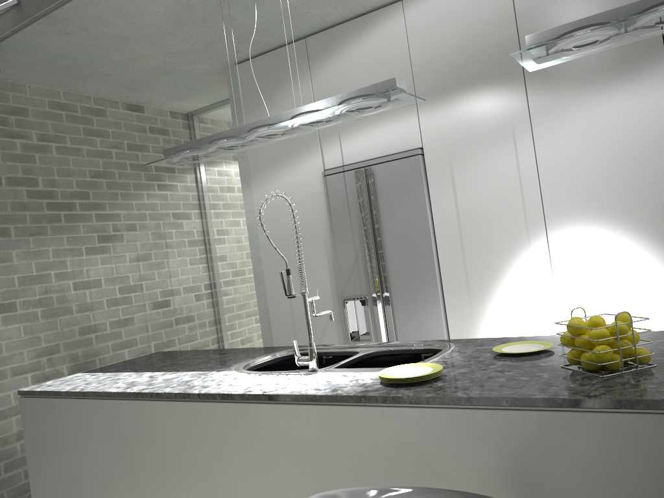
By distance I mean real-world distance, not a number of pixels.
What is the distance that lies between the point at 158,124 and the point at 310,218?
2.06m

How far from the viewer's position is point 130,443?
2414mm

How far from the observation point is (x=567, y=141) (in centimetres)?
321

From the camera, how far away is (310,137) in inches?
162

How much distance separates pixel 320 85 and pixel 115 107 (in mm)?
1972

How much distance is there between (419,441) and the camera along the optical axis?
171 cm

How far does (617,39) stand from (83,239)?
3907 millimetres

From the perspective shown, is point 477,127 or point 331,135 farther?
point 331,135

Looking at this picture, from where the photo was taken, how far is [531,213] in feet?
10.9

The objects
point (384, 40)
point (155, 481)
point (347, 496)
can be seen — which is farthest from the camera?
point (384, 40)

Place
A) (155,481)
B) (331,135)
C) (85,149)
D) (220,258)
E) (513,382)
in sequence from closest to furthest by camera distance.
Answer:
1. (513,382)
2. (155,481)
3. (331,135)
4. (85,149)
5. (220,258)

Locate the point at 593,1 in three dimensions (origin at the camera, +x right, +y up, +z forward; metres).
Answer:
(1.41, 1.33, 3.09)

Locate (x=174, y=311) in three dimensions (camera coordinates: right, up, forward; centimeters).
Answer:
(-142, -56, 518)

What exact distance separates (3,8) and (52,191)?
1.46 meters

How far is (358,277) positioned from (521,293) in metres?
1.08

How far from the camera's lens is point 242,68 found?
14.4 feet

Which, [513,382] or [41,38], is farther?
[41,38]

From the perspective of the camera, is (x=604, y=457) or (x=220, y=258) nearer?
(x=604, y=457)

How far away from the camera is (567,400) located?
1.48 meters

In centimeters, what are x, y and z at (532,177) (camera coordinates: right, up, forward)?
(115, 41, 332)

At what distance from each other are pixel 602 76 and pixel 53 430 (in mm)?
3312

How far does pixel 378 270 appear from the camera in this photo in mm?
3842

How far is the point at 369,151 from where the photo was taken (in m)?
3.86
